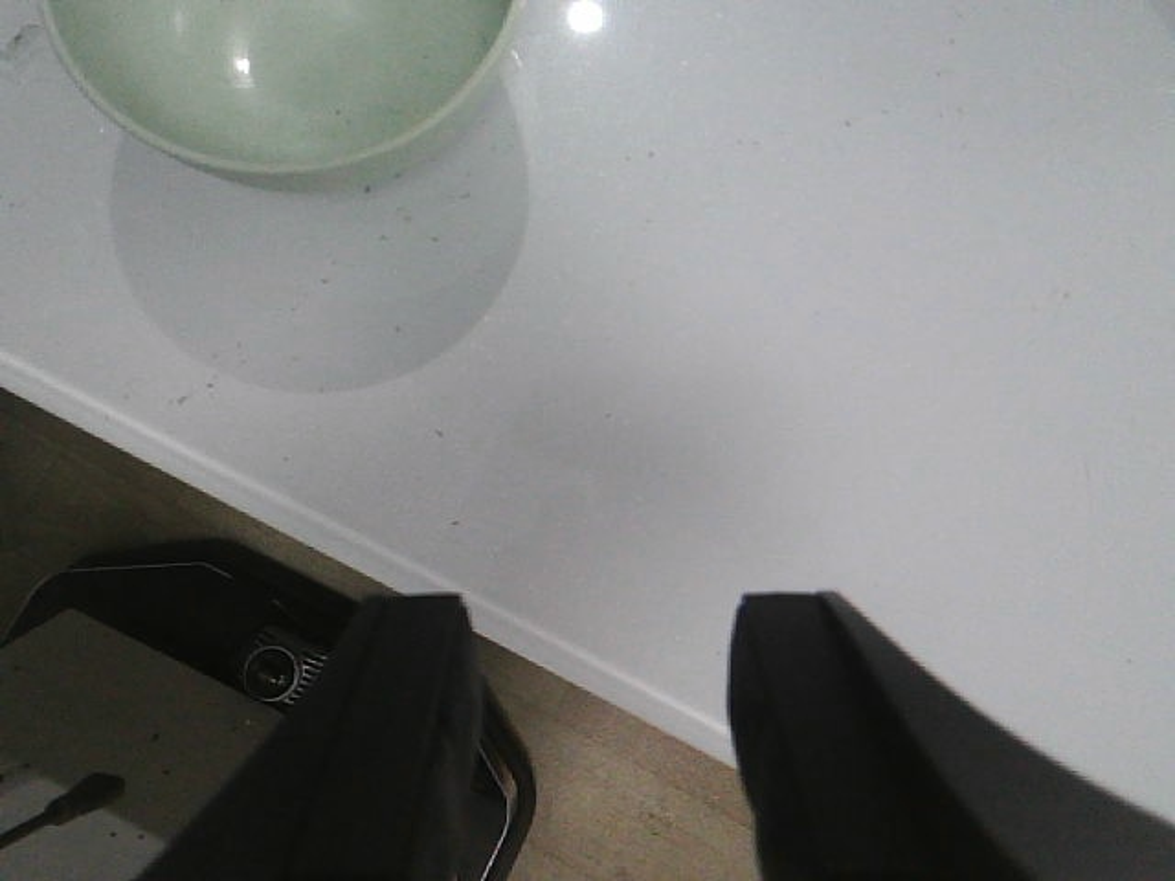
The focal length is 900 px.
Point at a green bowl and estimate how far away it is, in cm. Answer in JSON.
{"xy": [276, 92], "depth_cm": 30.0}
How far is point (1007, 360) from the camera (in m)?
0.298
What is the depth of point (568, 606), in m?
0.281
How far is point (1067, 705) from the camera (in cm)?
28.2
